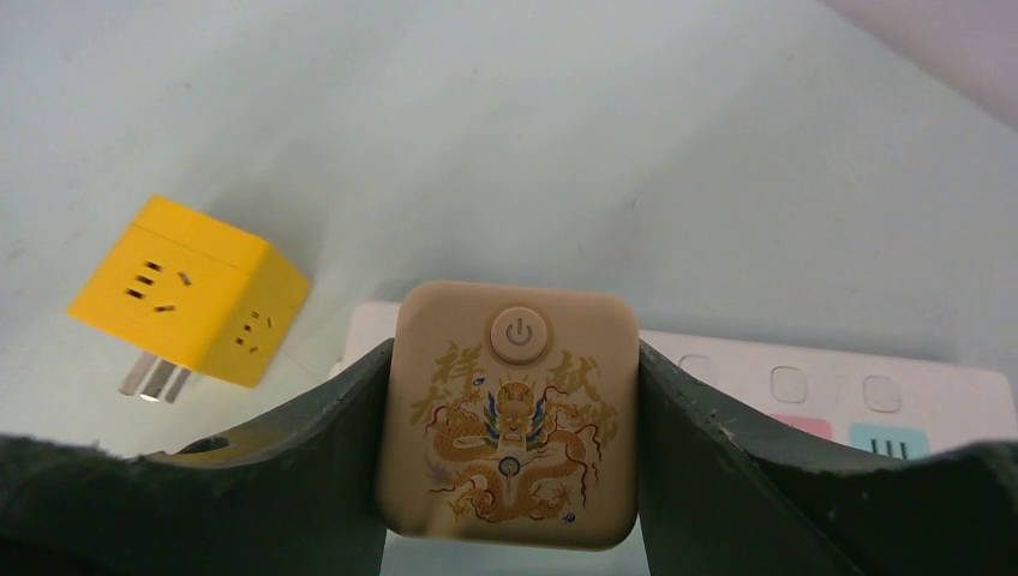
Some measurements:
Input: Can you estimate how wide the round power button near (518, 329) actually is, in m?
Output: approximately 0.013 m
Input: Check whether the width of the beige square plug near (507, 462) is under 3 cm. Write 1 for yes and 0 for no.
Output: 0
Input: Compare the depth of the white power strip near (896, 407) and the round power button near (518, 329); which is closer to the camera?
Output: the round power button
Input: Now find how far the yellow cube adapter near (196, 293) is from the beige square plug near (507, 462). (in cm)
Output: approximately 15.9 cm
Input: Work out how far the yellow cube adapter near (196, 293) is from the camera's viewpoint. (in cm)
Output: approximately 20.2 cm
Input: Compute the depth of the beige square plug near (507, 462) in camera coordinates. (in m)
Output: approximately 0.108 m
